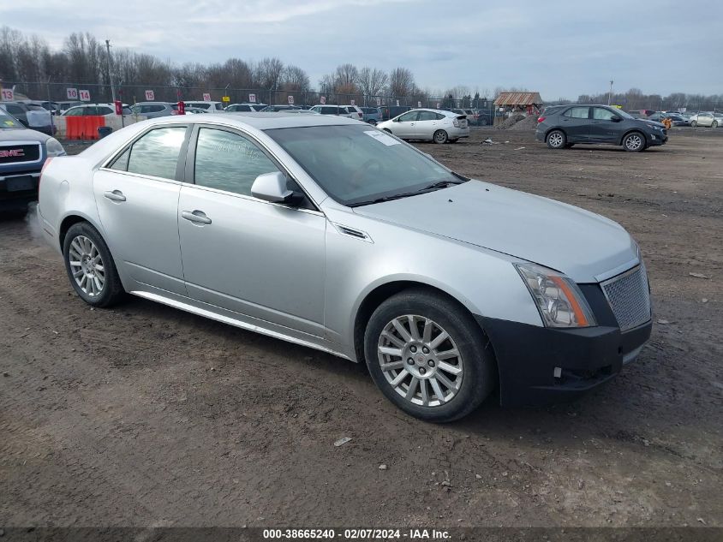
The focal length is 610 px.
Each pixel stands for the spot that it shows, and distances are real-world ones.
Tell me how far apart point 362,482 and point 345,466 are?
16 centimetres

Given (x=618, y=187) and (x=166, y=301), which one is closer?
(x=166, y=301)

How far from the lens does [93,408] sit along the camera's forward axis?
3671 mm

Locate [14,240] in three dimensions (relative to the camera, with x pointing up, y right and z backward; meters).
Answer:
(0.41, -4.58, -8.03)

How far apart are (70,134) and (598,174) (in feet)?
72.4

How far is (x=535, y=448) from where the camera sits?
327 centimetres

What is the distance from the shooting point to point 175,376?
4.09 metres

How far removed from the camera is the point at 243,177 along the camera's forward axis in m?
4.21

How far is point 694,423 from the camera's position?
137 inches

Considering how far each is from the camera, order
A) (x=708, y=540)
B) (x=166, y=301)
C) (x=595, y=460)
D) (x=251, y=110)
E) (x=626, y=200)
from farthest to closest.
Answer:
(x=251, y=110)
(x=626, y=200)
(x=166, y=301)
(x=595, y=460)
(x=708, y=540)

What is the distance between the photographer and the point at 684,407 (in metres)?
3.66

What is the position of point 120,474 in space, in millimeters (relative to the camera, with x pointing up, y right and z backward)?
(-1019, -1206, -3040)

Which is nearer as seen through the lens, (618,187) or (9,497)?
(9,497)

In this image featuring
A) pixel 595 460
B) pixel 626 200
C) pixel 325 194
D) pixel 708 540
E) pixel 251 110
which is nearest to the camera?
pixel 708 540

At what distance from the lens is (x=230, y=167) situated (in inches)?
170

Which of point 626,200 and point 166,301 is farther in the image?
point 626,200

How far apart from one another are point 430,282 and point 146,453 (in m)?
1.76

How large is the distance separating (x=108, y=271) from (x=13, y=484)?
2370 mm

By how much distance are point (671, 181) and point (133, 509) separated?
13919mm

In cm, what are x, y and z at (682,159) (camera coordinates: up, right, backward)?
(357, 1028, -1949)

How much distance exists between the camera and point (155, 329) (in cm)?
492

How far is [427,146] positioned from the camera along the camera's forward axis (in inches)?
971

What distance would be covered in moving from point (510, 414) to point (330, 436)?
42.9 inches
